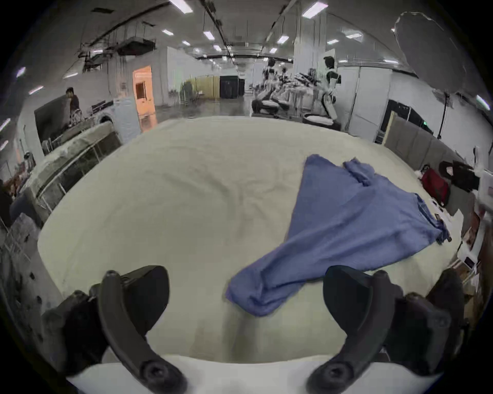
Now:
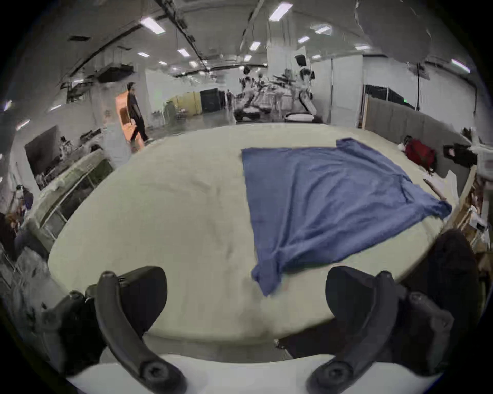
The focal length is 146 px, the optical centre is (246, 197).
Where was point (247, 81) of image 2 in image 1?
[271, 73]
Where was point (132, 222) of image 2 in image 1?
[132, 218]
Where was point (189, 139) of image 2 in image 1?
[205, 125]
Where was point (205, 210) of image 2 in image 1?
[222, 221]
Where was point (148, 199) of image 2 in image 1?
[153, 192]
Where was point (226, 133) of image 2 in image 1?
[245, 125]
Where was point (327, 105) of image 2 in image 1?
[348, 112]
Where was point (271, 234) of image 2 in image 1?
[298, 264]
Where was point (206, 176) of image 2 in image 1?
[224, 174]
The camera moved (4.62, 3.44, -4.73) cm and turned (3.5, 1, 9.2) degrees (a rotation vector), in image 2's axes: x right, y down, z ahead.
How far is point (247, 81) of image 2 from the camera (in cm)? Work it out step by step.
Same point in image 1: (271, 73)
Lens distortion: too large to triangulate
Estimated depth ≈ 283.8 cm
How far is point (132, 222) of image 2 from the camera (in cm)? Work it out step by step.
Same point in image 1: (132, 218)
Lens distortion: too large to triangulate
Estimated depth ≈ 27.2 cm
